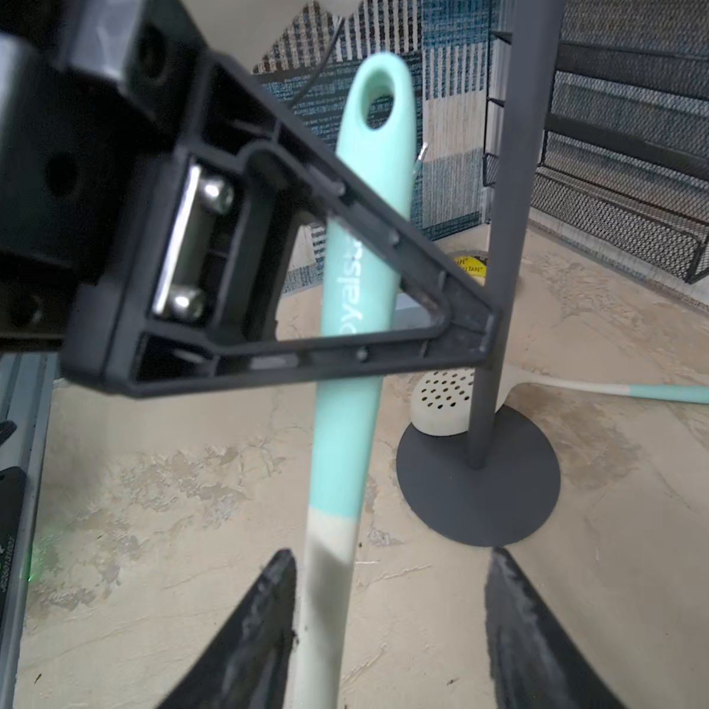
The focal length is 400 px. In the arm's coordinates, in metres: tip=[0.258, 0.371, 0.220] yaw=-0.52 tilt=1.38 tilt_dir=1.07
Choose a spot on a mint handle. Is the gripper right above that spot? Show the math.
Mint handle: pixel (344, 440)
Spot straight below the gripper: below the image
Gap right in the image ≈ -0.011 m
Gap up in the image ≈ 0.024 m
Image right, in the arm's axes = (cos(yaw), sin(yaw)) = (cos(-0.52), sin(-0.52)) = (0.868, -0.497)
Image up, in the arm's axes = (-sin(yaw), cos(yaw)) = (0.497, 0.868)
Move = gap right * image right + gap up * image up = -0.011 * (0.868, -0.497) + 0.024 * (0.497, 0.868) = (0.002, 0.026) m
New position = tip + move = (0.258, 0.371) + (0.002, 0.026) = (0.260, 0.397) m
Distance to move = sqrt(0.002^2 + 0.026^2) = 0.026 m
Lined up (within 0.02 m)? 0.026 >= 0.02, so no
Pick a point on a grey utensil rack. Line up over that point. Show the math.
Grey utensil rack: pixel (506, 246)
Spot straight below the gripper: below the image
Gap right in the image ≈ 0.061 m
Gap up in the image ≈ 0.164 m
Image right, in the arm's axes = (cos(yaw), sin(yaw)) = (cos(-0.52), sin(-0.52)) = (0.868, -0.497)
Image up, in the arm's axes = (-sin(yaw), cos(yaw)) = (0.497, 0.868)
Move = gap right * image right + gap up * image up = 0.061 * (0.868, -0.497) + 0.164 * (0.497, 0.868) = (0.134, 0.112) m
New position = tip + move = (0.258, 0.371) + (0.134, 0.112) = (0.392, 0.483) m
Distance to move = sqrt(0.134^2 + 0.112^2) = 0.175 m
Lined up already (within 0.02 m)? 0.175 >= 0.02, so no
